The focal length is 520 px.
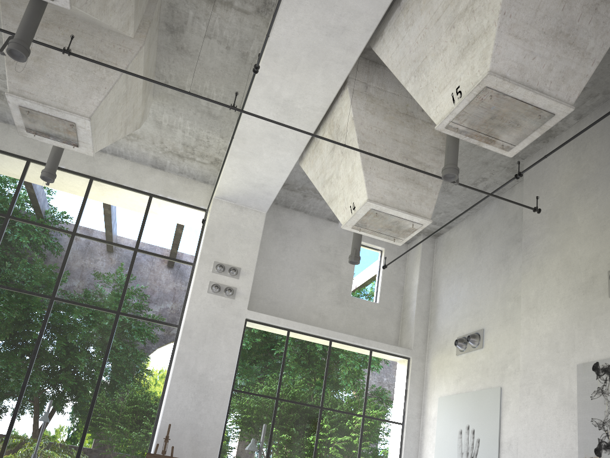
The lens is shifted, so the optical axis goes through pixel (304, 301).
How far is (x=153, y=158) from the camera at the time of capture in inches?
530

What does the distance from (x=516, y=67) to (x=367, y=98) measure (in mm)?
3554

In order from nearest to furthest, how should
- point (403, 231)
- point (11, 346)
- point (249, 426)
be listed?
point (403, 231) < point (11, 346) < point (249, 426)

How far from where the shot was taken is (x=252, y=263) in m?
13.2

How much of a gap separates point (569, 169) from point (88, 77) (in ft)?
27.8

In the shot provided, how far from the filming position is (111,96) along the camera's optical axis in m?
7.95

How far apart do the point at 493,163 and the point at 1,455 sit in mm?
12296

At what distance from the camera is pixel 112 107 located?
8.20 metres

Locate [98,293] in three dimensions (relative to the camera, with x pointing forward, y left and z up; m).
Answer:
(27.72, 10.93, 0.43)

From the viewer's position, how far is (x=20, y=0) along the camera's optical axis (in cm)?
771

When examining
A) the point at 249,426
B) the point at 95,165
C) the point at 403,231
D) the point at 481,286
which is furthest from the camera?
the point at 249,426

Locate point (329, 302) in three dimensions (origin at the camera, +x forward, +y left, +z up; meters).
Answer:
(14.45, -0.67, -0.02)

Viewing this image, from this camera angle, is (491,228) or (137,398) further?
(137,398)

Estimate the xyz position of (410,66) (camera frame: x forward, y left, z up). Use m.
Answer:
(7.28, -1.46, 3.27)

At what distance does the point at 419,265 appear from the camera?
583 inches

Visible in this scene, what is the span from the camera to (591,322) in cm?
843

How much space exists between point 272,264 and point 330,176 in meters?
4.77

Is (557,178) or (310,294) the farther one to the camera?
(310,294)

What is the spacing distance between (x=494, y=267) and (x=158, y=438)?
27.8ft

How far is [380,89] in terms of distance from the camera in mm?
9169

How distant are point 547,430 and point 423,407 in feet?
16.3

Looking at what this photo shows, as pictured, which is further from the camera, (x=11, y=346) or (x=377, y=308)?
(x=11, y=346)

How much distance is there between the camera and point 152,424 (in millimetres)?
24888
